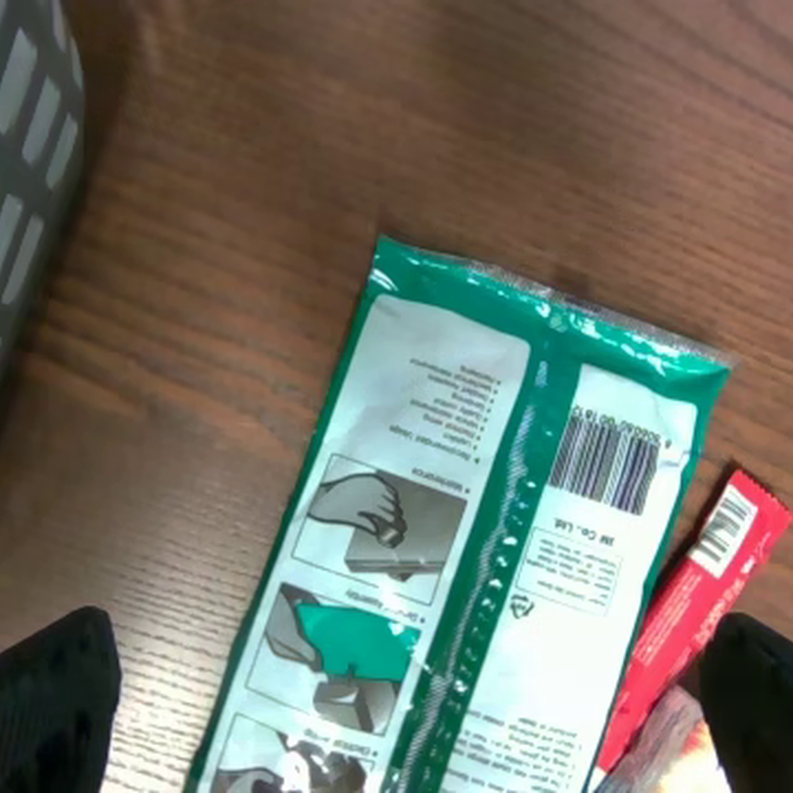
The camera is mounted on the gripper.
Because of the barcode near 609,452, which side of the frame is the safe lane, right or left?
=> left
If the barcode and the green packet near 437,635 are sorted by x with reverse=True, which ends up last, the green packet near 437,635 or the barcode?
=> the green packet
